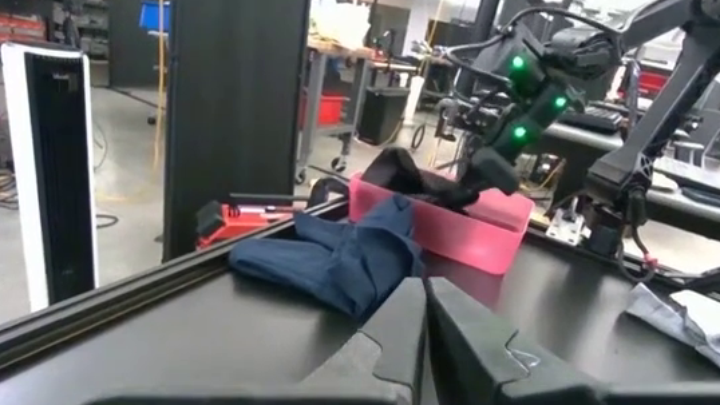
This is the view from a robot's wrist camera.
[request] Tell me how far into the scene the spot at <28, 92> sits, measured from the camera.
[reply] 106.7 cm
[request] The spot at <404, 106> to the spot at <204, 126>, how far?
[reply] 336.3 cm
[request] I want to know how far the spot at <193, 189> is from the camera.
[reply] 177.9 cm
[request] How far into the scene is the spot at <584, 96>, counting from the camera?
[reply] 53.0 cm
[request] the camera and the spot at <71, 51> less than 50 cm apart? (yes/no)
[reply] No
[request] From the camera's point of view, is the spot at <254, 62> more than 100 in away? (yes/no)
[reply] No
